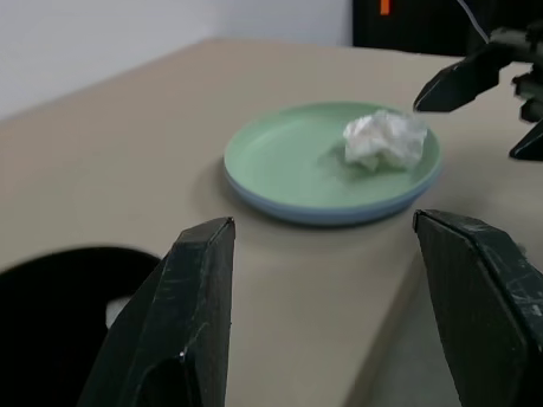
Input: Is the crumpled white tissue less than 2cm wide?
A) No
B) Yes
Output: A)
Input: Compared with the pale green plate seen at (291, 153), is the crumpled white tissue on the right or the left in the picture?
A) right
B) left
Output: A)
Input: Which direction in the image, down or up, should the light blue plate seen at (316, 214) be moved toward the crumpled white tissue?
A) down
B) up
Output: B)
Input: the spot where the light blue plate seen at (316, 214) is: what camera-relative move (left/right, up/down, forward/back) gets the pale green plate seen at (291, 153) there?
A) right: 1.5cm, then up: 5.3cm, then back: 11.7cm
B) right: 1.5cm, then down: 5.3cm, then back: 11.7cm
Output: B)
